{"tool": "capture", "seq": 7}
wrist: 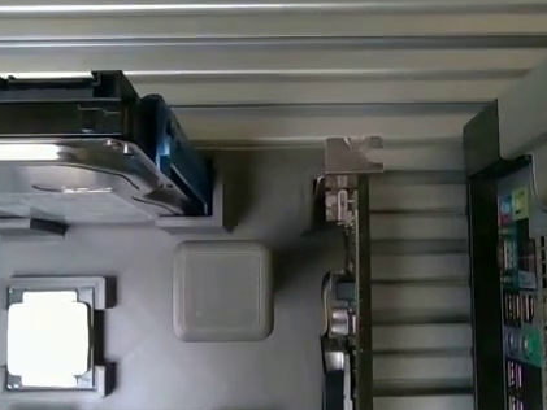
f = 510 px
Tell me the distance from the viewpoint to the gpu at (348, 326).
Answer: 20.5 cm
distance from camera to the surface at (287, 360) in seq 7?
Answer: 27.6 cm
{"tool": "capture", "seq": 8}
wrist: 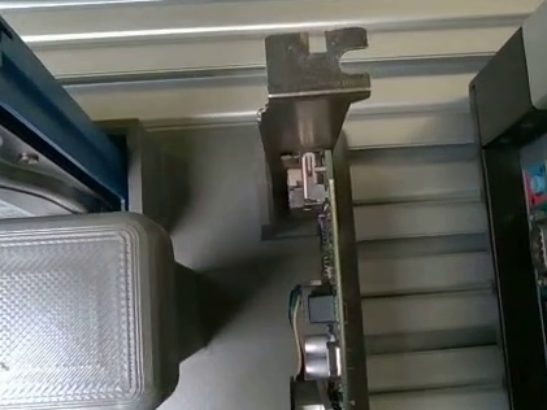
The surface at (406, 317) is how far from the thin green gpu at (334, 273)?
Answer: 9.2 cm
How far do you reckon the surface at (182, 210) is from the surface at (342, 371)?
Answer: 11.3 cm
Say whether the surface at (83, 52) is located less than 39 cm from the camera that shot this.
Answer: yep
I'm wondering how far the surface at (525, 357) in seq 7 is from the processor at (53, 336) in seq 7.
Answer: 23.9 cm
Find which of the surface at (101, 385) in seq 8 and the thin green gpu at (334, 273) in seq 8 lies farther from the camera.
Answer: the thin green gpu at (334, 273) in seq 8
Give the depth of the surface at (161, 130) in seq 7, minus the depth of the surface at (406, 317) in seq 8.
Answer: -5.0 cm
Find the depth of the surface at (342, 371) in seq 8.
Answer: 12.1 cm
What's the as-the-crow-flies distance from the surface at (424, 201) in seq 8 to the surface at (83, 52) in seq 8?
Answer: 16.4 cm
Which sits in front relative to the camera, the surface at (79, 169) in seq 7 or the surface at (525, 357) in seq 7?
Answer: the surface at (79, 169) in seq 7
